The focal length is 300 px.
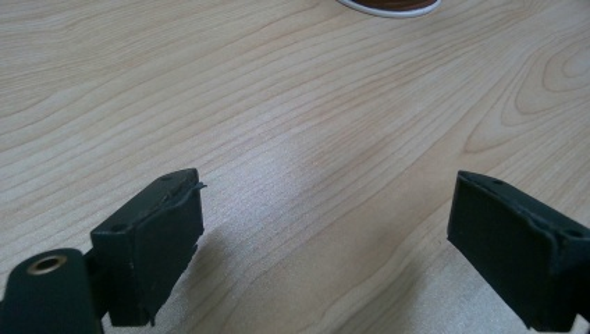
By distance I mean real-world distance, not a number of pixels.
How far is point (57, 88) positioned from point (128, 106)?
0.036m

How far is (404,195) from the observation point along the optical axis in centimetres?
12.1

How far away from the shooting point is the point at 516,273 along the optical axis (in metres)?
0.068

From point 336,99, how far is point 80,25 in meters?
0.144

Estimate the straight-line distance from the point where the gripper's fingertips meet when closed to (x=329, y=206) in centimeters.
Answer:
1.0

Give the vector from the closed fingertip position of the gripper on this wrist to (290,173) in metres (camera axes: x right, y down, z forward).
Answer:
(-0.012, -0.004, 0.010)

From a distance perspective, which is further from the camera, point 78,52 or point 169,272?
point 78,52

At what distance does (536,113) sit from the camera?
0.503ft

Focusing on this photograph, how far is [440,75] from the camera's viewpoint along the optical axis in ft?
0.536

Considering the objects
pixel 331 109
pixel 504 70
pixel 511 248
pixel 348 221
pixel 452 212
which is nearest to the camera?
pixel 511 248

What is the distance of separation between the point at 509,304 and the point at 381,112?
96 millimetres

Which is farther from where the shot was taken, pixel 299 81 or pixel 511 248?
pixel 299 81

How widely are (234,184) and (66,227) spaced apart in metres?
0.059

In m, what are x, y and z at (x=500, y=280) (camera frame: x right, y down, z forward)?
(0.051, 0.028, 0.073)

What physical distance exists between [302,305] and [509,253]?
0.195ft

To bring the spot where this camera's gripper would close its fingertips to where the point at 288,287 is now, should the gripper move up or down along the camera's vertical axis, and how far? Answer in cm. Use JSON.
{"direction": "down", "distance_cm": 3.3}

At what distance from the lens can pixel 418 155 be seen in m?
0.133

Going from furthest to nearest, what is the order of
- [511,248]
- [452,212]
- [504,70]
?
[504,70] → [452,212] → [511,248]

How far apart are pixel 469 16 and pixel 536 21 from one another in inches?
1.85

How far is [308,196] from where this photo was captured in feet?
0.385

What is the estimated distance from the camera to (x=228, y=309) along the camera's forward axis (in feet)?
0.308

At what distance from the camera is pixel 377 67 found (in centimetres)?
16.3

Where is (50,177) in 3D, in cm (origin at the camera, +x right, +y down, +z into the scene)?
(-9.2, 0.4, 11.3)

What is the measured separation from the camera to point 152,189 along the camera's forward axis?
0.250ft

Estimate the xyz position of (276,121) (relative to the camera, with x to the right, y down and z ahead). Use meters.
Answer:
(-0.008, -0.020, 0.137)

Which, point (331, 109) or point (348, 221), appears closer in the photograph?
point (348, 221)

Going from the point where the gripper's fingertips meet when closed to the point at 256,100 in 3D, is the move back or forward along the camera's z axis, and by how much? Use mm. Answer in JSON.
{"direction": "forward", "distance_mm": 30}
